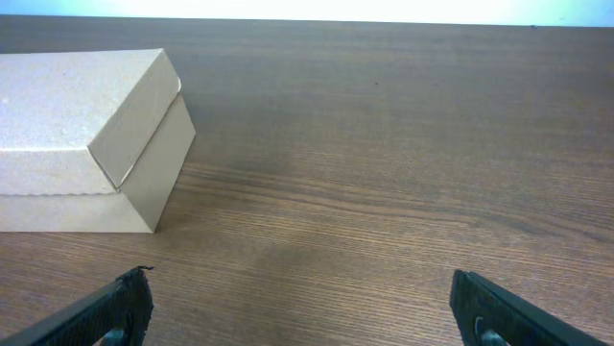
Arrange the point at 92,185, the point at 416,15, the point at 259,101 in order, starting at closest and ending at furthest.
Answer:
the point at 92,185 < the point at 259,101 < the point at 416,15

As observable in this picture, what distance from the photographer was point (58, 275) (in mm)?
241

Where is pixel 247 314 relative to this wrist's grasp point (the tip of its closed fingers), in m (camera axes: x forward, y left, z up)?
(0.119, 0.039, -0.064)

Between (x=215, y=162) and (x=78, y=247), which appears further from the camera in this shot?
(x=215, y=162)

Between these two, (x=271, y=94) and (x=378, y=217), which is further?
(x=271, y=94)

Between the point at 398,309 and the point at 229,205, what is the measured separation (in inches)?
6.39

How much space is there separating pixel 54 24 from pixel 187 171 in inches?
22.70

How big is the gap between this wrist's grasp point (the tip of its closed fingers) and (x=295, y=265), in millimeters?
147

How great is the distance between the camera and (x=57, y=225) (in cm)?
25.9

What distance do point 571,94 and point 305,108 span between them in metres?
0.32

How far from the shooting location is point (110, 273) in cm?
24.0

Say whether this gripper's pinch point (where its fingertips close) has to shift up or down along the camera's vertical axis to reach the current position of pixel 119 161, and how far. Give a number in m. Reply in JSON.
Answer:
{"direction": "up", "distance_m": 0.042}

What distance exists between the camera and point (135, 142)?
0.769 ft

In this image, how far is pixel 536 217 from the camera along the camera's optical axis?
256 millimetres

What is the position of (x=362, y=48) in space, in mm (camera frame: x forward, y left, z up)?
(481, -90, 190)

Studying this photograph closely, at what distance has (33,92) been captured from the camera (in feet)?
0.77

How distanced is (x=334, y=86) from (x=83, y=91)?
277 millimetres

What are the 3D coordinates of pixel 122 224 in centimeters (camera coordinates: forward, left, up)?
(25.4, 14.9, -4.3)

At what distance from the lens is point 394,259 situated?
0.24 m

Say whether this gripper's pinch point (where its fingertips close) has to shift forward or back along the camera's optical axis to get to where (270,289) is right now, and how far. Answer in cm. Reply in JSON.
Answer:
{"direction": "forward", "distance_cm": 13.1}

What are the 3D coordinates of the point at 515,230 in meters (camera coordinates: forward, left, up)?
(0.249, -0.171, -0.047)

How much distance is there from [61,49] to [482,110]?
0.67 metres

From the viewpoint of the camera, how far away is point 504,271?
0.23 metres

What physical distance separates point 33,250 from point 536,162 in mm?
460

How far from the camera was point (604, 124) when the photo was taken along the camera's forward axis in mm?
332

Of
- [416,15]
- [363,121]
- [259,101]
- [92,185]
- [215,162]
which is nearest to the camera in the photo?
[92,185]

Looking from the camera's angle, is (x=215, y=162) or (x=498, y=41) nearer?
(x=215, y=162)
